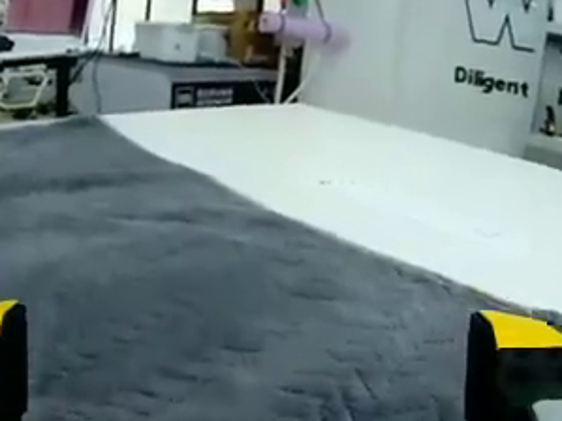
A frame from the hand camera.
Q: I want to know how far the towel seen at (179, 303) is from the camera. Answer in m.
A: 0.238 m
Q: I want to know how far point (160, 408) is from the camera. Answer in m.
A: 0.162 m
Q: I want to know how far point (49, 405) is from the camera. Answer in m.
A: 0.144 m
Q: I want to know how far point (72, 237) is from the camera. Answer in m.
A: 0.281 m
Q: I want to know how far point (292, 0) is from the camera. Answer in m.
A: 2.272 m
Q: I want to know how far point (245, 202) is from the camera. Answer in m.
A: 0.411 m
